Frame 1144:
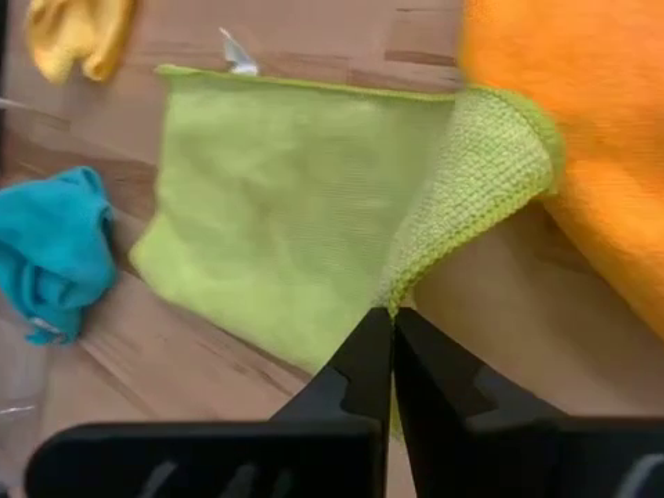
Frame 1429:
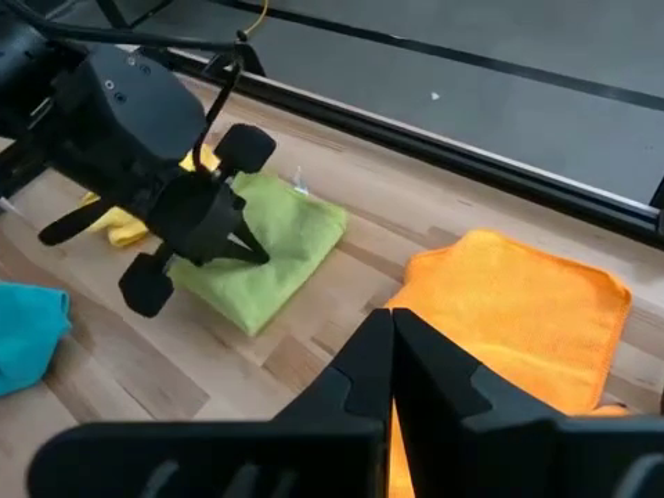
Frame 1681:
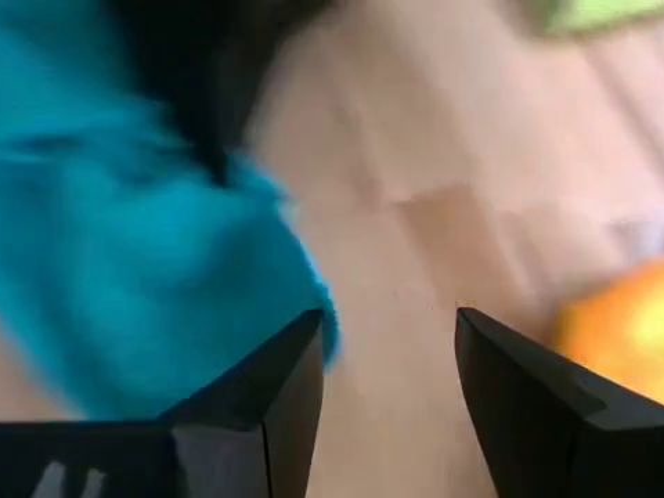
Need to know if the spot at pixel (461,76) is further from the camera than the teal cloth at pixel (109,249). Yes
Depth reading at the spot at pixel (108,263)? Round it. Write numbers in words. Seventeen centimetres
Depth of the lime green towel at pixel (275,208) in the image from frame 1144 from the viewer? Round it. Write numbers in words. Twenty-six centimetres
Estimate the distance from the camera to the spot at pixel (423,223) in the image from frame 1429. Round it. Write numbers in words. Forty-five centimetres
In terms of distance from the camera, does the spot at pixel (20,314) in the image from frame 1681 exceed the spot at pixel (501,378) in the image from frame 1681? Yes
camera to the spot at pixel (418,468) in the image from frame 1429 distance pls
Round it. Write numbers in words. Eight centimetres
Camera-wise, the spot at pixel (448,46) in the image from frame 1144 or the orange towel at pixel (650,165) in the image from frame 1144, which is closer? The orange towel at pixel (650,165) in the image from frame 1144
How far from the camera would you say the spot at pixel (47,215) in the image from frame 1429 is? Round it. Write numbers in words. Fifty-nine centimetres
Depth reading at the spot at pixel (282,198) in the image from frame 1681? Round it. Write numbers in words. Eighteen centimetres
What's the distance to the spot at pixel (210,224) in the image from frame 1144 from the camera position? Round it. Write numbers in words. Twenty-nine centimetres
